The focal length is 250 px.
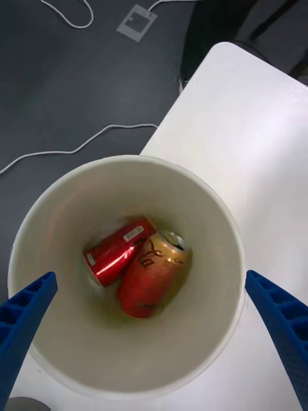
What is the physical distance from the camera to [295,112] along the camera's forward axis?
0.552 meters

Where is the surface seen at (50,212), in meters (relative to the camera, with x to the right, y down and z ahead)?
(-0.095, 0.005, 0.234)

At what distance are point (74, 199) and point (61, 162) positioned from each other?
1122 mm

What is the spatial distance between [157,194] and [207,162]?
232 mm

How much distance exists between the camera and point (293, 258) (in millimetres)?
482

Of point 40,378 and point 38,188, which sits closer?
point 40,378

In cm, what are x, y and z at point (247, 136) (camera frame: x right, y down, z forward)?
(20.0, -14.8, 52.8)

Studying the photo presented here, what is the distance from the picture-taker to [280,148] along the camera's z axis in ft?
1.738

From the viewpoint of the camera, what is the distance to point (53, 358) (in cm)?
20.1

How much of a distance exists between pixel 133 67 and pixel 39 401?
5.035 ft

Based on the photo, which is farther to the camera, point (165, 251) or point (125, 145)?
point (125, 145)

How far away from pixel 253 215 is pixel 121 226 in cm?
26.0

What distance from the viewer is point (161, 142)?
508mm

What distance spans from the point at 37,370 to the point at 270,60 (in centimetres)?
184.0

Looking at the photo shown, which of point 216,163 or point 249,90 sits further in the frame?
point 249,90

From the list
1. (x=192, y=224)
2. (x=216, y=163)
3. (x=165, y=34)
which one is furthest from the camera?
(x=165, y=34)

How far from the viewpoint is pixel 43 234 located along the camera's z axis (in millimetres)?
240

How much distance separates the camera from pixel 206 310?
273 mm

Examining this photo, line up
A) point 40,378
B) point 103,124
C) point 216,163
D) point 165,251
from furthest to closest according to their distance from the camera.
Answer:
point 103,124
point 216,163
point 40,378
point 165,251

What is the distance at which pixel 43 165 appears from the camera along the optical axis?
1279 mm

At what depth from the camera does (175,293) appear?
38.0cm

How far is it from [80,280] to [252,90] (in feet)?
1.716

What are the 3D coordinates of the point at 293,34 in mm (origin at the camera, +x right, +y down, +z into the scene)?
(877, -1081, 1568)
